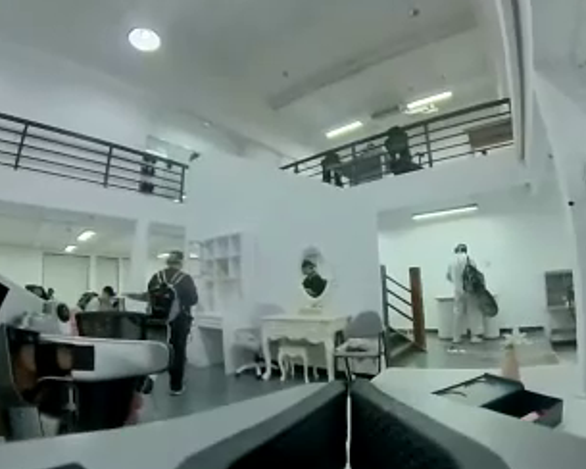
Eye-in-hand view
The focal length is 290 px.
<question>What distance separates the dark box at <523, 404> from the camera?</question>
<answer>Estimated at 49 centimeters.</answer>
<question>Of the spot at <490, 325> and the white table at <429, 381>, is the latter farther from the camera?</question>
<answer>no</answer>
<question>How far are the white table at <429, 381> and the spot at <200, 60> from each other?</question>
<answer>Straight line: 677 centimeters.</answer>
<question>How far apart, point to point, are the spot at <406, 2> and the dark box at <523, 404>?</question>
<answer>About 607 centimeters, straight-line.</answer>
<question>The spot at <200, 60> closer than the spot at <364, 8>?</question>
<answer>no</answer>
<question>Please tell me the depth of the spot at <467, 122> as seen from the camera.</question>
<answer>I'd say 405 centimeters.</answer>
